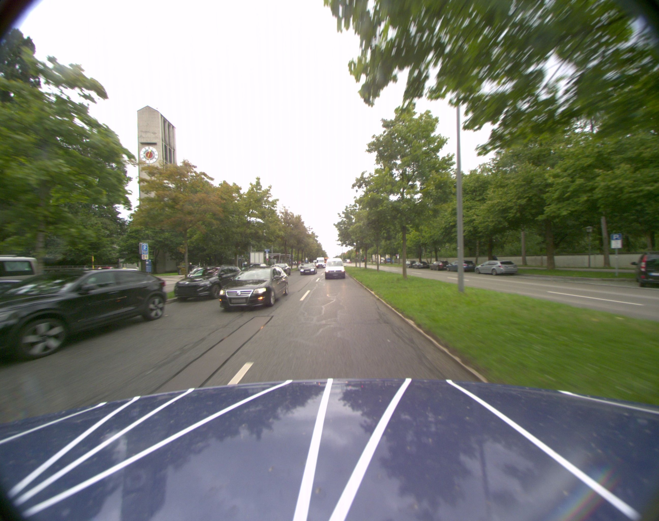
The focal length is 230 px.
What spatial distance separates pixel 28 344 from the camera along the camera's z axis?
4038 millimetres

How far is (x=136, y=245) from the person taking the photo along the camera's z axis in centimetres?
3059

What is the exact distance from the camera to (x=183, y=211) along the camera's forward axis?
512 inches

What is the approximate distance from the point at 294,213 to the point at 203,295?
36.6 m

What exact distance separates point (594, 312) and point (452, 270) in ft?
82.7

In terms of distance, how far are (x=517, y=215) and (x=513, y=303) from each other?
1999cm

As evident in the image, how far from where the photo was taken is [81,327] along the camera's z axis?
4929 mm

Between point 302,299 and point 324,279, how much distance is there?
10.6m

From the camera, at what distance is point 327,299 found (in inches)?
398

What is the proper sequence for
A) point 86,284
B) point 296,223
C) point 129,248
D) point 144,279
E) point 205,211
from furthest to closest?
point 296,223, point 129,248, point 205,211, point 144,279, point 86,284

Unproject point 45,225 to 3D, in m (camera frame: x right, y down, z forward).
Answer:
(-7.96, -1.04, 6.46)

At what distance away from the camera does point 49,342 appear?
14.4 feet

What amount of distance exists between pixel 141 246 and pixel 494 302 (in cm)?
3755

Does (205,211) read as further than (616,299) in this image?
Yes

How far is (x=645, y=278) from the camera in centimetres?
1192

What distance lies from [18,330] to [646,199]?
943 inches

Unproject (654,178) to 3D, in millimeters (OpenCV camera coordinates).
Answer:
(17278, -4501, 12354)

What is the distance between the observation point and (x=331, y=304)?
906 cm

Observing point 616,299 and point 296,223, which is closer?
point 616,299

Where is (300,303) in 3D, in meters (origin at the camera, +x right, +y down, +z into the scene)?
(-1.24, 1.64, 9.44)

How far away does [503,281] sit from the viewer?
55.7 feet

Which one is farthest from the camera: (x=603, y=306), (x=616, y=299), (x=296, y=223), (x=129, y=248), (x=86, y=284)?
(x=296, y=223)
